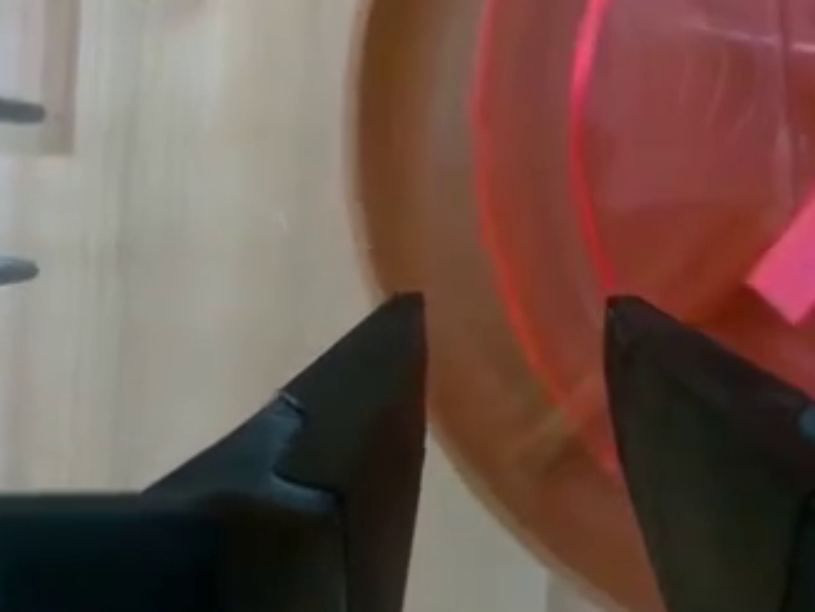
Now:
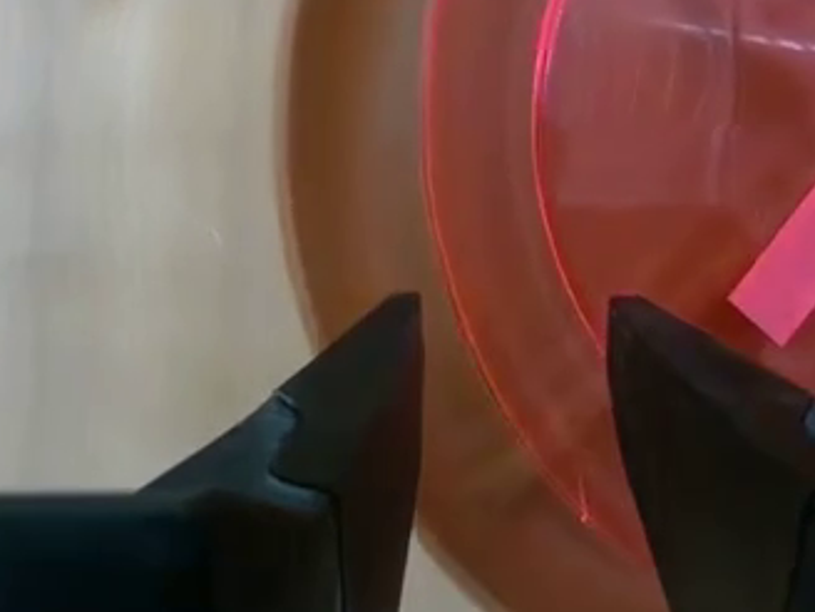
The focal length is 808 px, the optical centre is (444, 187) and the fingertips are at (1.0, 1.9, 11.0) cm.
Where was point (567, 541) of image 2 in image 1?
[603, 499]
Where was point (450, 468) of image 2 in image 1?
[496, 431]
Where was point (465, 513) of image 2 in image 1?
[504, 463]
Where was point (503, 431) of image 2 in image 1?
[540, 401]
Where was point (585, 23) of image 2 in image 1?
[618, 34]
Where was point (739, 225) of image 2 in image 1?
[756, 216]
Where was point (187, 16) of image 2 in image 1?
[259, 25]
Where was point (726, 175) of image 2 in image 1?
[745, 170]
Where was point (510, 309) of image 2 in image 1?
[550, 287]
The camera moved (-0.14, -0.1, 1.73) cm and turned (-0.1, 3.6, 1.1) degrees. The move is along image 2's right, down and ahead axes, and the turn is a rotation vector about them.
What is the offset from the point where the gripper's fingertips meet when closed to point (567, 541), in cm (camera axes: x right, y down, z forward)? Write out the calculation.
In image 1: (603, 499)
Lens distortion: small
Without the rotation = (603, 499) rotated by (0.1, -3.6, -1.1) degrees = (557, 492)
Shift in y = 492 - 541 = -49 px
Pixels from centre = 492 - 187 = 305 px
Depth = (focal length * move down - pixels from centre * move ahead) / shift = (808 * (-0.1) - 305 * 1.73) / (-49) = (-80.8 - 527.65) / (-49) = -608.45 / (-49) = 12.4 cm
Right of the camera = (x - centre x) * depth / focal length = (567 - 444) * 12.4 / 808 = 1.9 cm
Down from the camera = (y - centre y) * depth / focal length = (541 - 187) * 12.4 / 808 = 5.4 cm
From the fingertips = (right, down, depth) - fingertips = (1.9, 5.4, 12.4) - (1.0, 1.9, 11.0) = (0.9, 3.5, 1.4) cm
Would the fingertips close on that exact spot? no
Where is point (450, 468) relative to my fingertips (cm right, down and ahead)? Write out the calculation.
In image 1: (496, 431)
Lens distortion: small
Without the rotation = (496, 431) rotated by (0.1, -3.6, -1.1) degrees = (450, 428)
Shift in y = 428 - 468 = -40 px
Pixels from centre = 428 - 187 = 241 px
Depth = (focal length * move down - pixels from centre * move ahead) / shift = (808 * (-0.1) - 241 * 1.73) / (-40) = (-80.8 - 416.93) / (-40) = -497.73 / (-40) = 12.4 cm
Right of the camera = (x - centre x) * depth / focal length = (450 - 444) * 12.4 / 808 = 0.1 cm
Down from the camera = (y - centre y) * depth / focal length = (468 - 187) * 12.4 / 808 = 4.3 cm
From the fingertips = (right, down, depth) - fingertips = (0.1, 4.3, 12.4) - (1.0, 1.9, 11.0) = (-0.9, 2.4, 1.4) cm
Would the fingertips close on that exact spot? no
